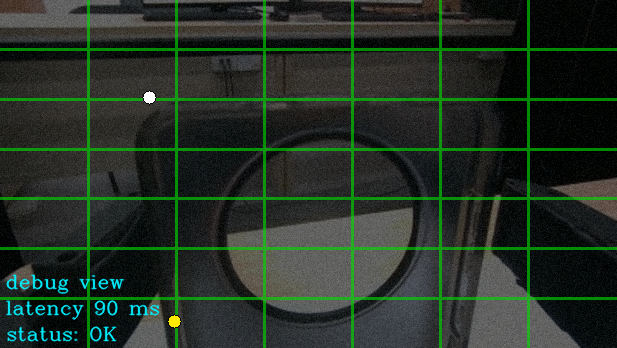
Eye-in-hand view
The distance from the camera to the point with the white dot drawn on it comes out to 113.1 centimetres.
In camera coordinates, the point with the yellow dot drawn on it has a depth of 6.9 centimetres.
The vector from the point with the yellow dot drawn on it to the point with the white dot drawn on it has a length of 122.0 centimetres.
